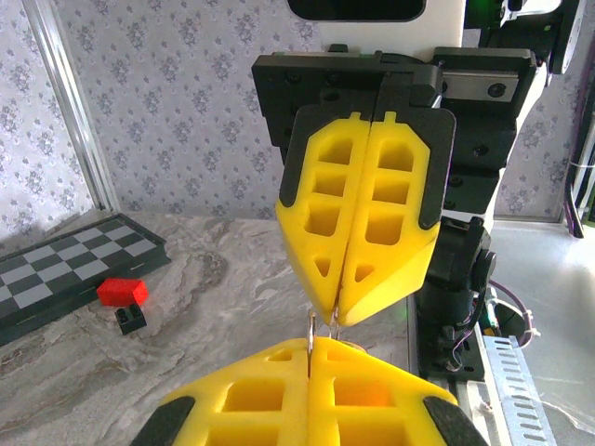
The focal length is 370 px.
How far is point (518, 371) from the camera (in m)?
0.405
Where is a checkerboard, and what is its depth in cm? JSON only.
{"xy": [52, 278], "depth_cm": 53.9}
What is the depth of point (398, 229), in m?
0.112
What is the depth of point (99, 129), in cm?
84.3
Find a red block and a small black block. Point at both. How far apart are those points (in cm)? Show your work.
Red block: pixel (116, 292), depth ≈ 52.4 cm
Small black block: pixel (131, 318), depth ≈ 48.7 cm
Gap in the image plane ≈ 4.8 cm
Depth gap = 52.4 − 48.7 = 3.7 cm
Straight-line distance = √(gap in the image plane² + depth gap²) = √(4.8² + 3.7²) = 6.1 cm
